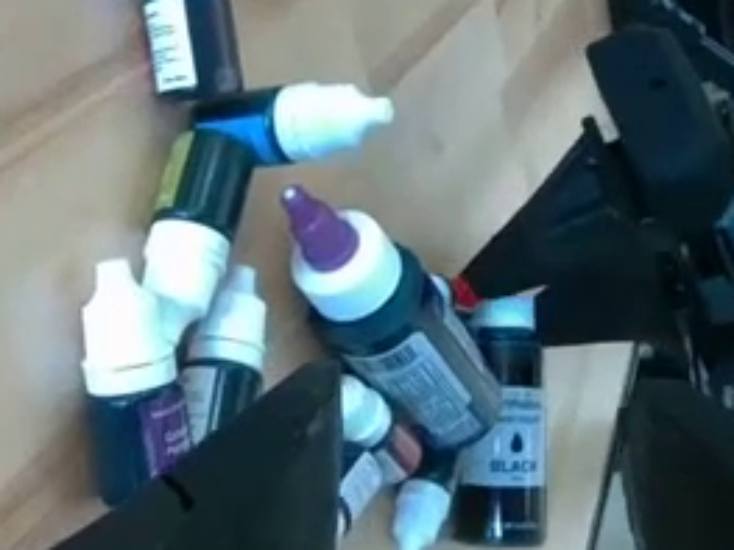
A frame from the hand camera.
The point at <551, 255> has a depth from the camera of 277 millimetres.
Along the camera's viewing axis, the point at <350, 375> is 217 millimetres out.
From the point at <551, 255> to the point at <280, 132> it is 130 millimetres.
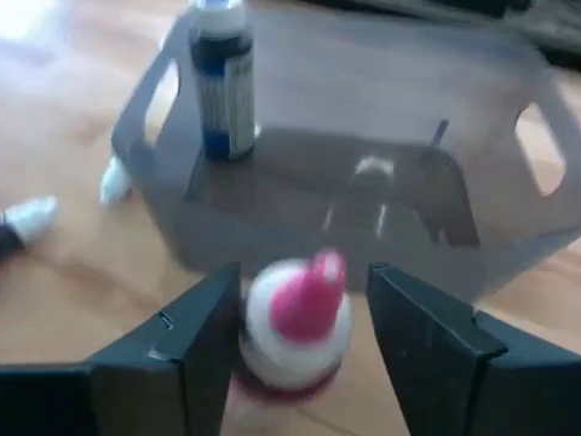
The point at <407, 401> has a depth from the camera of 86 millimetres.
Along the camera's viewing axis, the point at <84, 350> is 181 millimetres out.
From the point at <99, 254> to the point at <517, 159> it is 284 millimetres.
